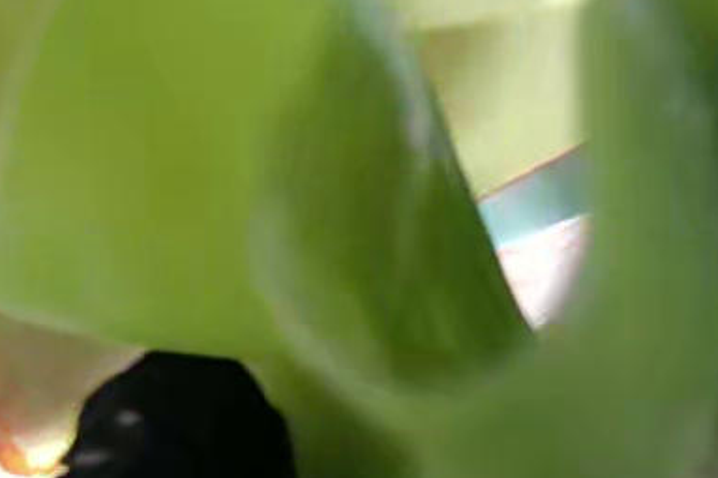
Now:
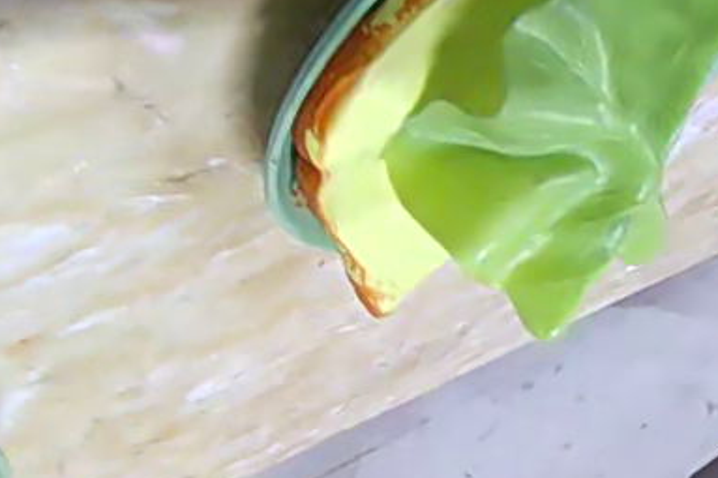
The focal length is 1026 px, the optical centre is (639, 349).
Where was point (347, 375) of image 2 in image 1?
out of view
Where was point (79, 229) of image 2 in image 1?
out of view
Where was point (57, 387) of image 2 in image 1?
out of view
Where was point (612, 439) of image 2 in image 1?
out of view
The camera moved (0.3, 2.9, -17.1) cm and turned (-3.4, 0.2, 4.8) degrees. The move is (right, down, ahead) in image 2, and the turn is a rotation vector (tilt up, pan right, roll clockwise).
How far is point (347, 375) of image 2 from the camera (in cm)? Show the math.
Same point in image 1: out of view, so can't triangulate
Estimated depth ≈ 52.5 cm
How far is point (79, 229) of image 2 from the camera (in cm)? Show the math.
Same point in image 1: out of view, so can't triangulate
Estimated depth ≈ 24.9 cm
